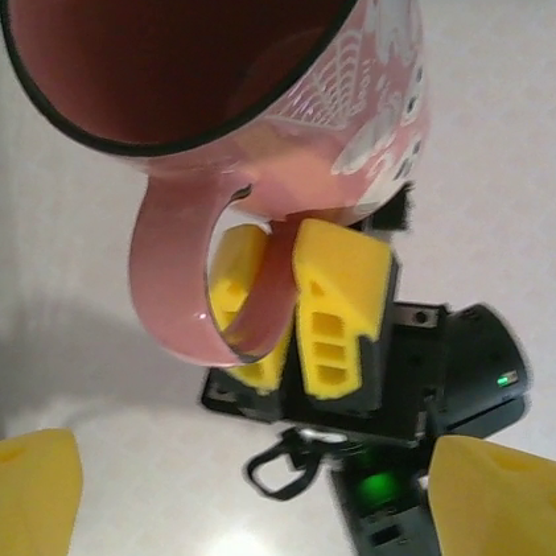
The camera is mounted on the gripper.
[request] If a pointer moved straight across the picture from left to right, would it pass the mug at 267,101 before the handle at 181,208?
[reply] no
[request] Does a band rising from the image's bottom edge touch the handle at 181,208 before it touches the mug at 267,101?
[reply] yes
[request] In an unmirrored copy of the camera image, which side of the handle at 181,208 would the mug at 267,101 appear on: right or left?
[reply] right
